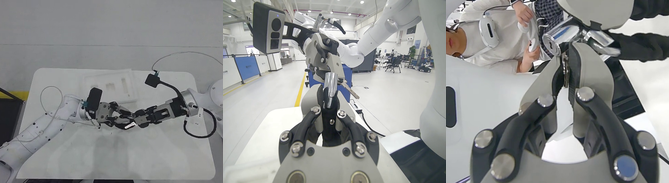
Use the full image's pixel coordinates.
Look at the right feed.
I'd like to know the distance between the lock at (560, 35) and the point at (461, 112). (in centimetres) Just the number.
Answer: 26.5
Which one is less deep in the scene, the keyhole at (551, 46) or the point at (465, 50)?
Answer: keyhole at (551, 46)
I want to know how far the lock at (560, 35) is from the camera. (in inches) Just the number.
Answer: 4.5
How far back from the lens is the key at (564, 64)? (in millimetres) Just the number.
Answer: 115
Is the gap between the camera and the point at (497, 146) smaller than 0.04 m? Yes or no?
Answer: No.
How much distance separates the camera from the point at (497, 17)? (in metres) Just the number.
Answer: 0.859
